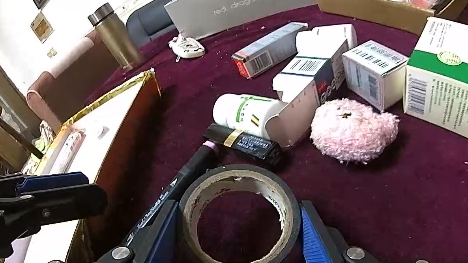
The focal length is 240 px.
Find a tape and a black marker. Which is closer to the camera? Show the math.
Tape: pixel (225, 178), depth ≈ 12.1 cm
Black marker: pixel (206, 153), depth ≈ 19.2 cm
Comparison: 12.1 < 19.2
Closer: tape
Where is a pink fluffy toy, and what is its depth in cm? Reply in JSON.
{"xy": [346, 130], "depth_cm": 13.0}
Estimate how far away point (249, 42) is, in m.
0.344
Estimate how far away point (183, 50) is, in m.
0.390
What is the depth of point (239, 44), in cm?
35.4
